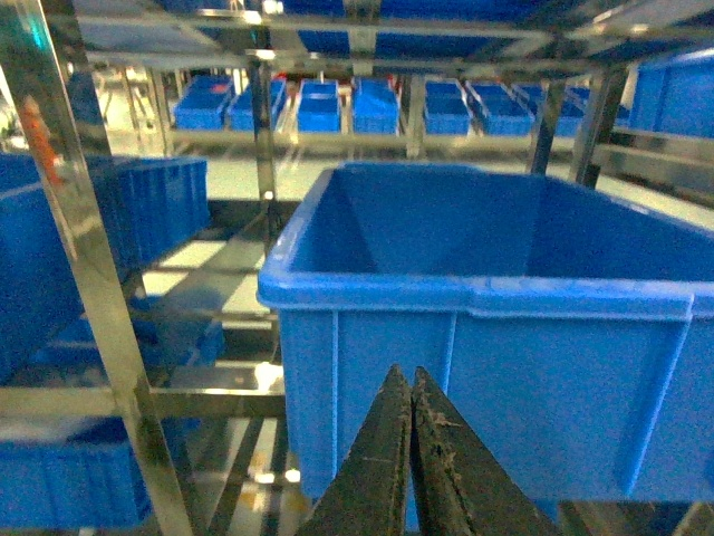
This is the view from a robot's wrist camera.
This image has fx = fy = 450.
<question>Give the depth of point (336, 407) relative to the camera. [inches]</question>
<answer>10.8</answer>
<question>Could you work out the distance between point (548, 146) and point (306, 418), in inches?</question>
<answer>37.9</answer>
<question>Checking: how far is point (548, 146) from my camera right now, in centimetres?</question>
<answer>103.2</answer>
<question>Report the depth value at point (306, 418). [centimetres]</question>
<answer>28.6</answer>
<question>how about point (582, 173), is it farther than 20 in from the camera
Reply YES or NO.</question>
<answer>YES.</answer>
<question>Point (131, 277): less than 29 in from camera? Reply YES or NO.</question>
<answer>YES.</answer>
